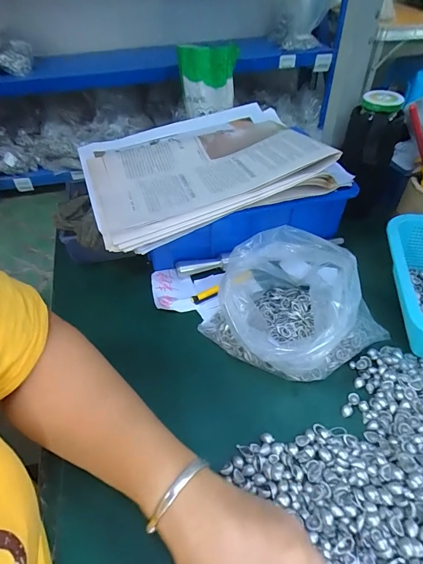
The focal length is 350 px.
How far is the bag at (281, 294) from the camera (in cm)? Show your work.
Edges: (227, 266), (389, 339)
Physical size ≈ 18.8 cm
Apparent size = sqrt((389 - 227)^2 + (339 - 266)^2) = 178 px
Distance = focal length * physical size / apparent size = 350 * 18.8 / 178 = 37.0 cm
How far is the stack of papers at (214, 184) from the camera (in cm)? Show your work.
Edges: (93, 215), (341, 152)
Physical size ≈ 34.8 cm
Apparent size = sqrt((341 - 93)^2 + (215 - 152)^2) = 256 px
Distance = focal length * physical size / apparent size = 350 * 34.8 / 256 = 47.6 cm
